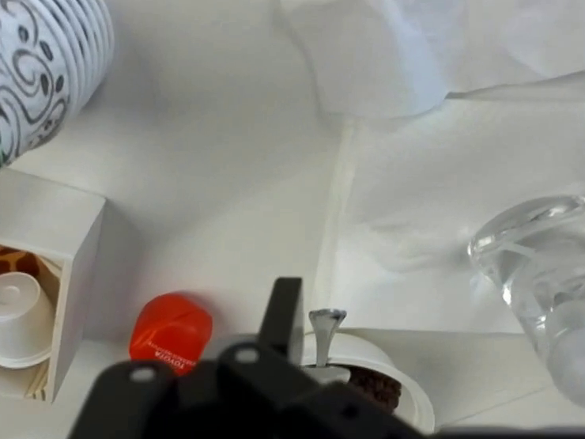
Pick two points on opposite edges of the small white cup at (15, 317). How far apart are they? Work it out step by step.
Real span ≈ 6.2 cm
Opposite edges: (3, 273), (30, 366)
Span in pixels = sqrt((30 - 3)^2 + (366 - 273)^2) = 97 px
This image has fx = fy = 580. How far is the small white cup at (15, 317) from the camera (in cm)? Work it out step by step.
Depth = focal length * real span / span in pixels = 580 * 6.2 / 97 = 37.1 cm
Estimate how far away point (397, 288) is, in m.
0.40
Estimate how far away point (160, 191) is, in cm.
35.8
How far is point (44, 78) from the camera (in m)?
0.24
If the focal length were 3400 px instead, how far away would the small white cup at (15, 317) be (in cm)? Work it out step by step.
Depth = focal length * real span / span in pixels = 3400 * 6.2 / 97 = 217.3 cm
